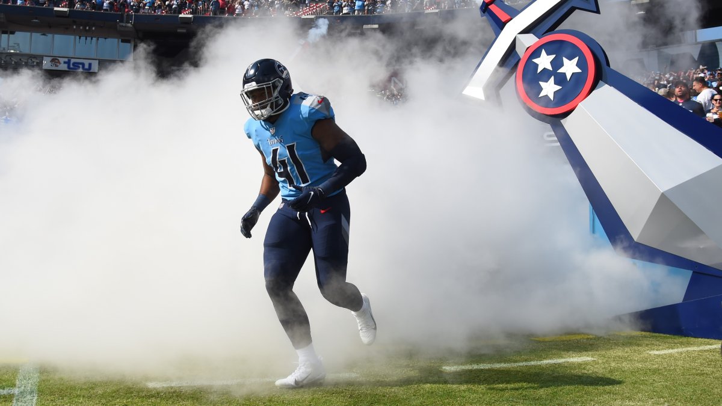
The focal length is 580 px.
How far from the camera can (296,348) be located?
10.4ft

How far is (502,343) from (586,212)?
2656 mm

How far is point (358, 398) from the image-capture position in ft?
9.23

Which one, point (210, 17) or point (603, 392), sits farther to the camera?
point (210, 17)

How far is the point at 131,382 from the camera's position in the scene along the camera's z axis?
3.10m

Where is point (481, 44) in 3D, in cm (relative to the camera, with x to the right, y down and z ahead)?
(209, -275, 1011)

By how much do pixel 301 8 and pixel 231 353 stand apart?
47.5 ft

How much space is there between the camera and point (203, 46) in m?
20.9

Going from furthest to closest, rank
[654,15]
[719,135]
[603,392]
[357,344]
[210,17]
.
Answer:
[210,17]
[654,15]
[357,344]
[719,135]
[603,392]

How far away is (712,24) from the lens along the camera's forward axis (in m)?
14.1

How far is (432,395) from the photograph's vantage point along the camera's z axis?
2859 mm

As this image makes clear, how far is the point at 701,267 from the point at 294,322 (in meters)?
2.50

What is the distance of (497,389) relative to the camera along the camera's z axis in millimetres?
2973

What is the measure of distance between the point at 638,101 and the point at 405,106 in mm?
2920

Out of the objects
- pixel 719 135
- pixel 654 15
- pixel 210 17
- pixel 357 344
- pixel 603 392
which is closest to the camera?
pixel 603 392

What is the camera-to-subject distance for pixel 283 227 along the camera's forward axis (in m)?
3.25

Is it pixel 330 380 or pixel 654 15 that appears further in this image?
pixel 654 15

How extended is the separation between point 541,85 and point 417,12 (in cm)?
1354

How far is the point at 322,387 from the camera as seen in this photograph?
10.0 ft

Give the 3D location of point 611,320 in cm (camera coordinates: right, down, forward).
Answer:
(205, 96, 476)

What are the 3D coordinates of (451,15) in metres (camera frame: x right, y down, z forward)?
(2.34, -4.84, 15.05)

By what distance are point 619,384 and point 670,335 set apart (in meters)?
1.59

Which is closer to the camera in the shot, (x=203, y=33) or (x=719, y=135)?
(x=719, y=135)
